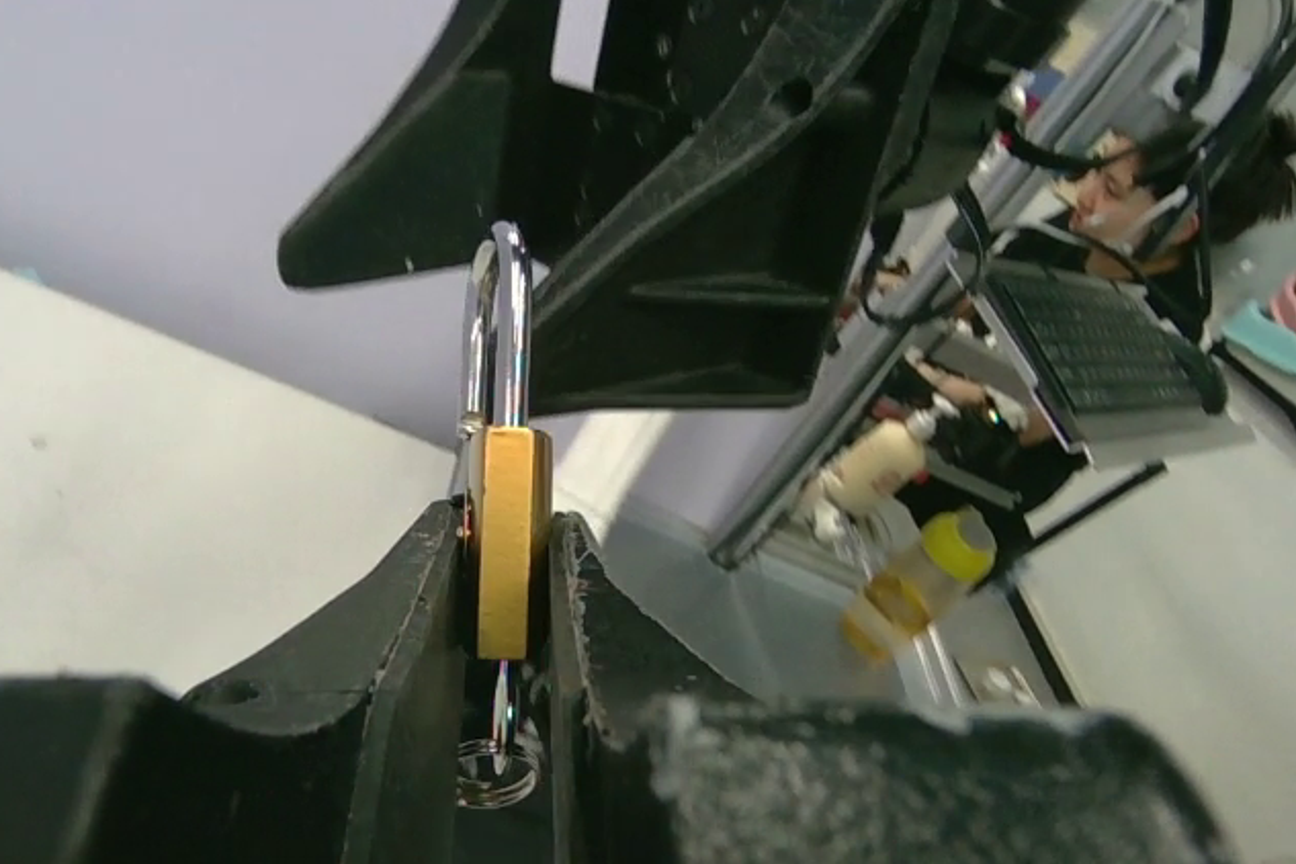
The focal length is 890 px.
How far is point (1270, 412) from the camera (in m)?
2.305
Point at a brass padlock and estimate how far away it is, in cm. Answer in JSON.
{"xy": [504, 449], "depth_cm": 11.8}
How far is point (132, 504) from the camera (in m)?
0.663
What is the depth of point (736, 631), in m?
0.864
